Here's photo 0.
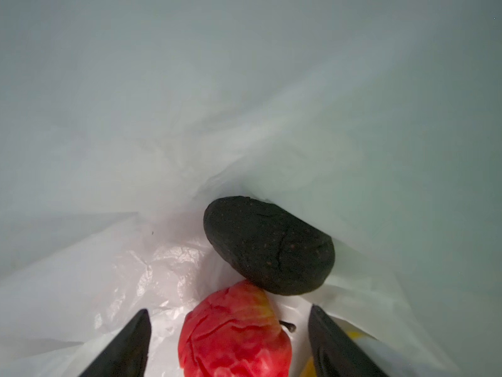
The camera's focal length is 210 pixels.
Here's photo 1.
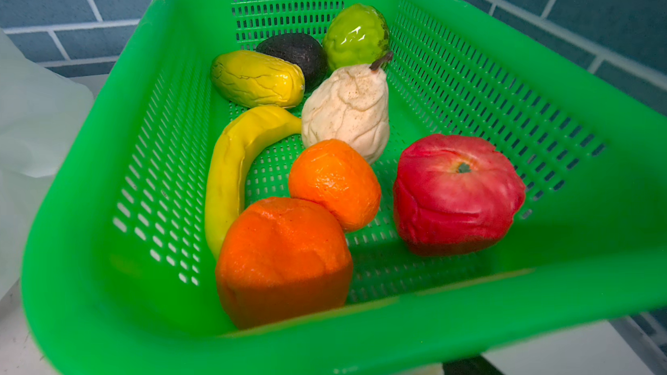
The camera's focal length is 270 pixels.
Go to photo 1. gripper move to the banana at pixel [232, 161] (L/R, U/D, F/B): Left: 0.049 metres, up: 0.019 metres, forward: 0.127 metres
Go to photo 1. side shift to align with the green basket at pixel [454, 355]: Right: 0.040 metres
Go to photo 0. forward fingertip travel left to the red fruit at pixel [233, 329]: 0.017 metres
